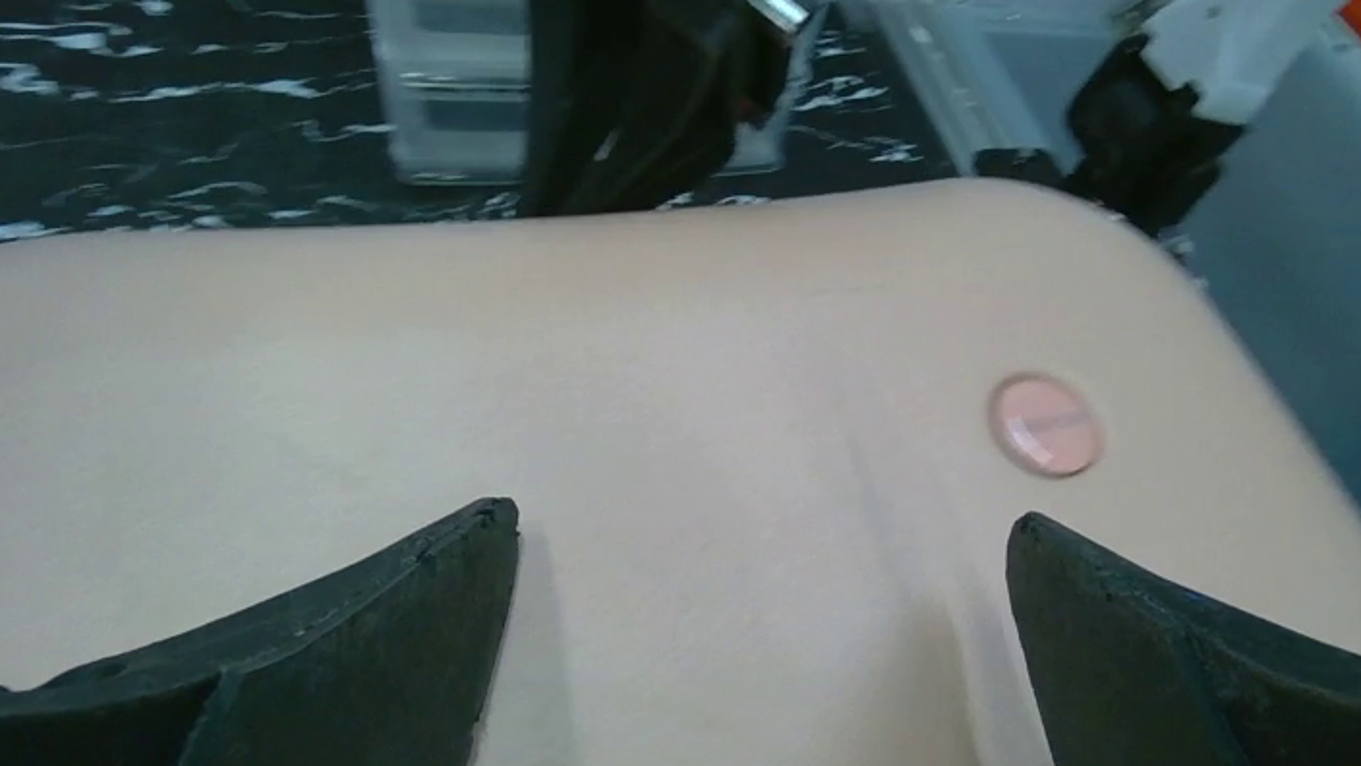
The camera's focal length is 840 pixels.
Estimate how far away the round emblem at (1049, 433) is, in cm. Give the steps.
Real size ≈ 2.7 cm
Edge pixels: (1014, 376), (1074, 473)
Size in pixels = √((1074 − 1014)² + (473 − 376)²) = 114 px
Distance = focal length × real size / size in pixels = 840 × 2.7 / 114 = 19.9 cm
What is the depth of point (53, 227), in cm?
41.0
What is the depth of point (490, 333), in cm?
17.5
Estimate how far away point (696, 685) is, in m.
0.147
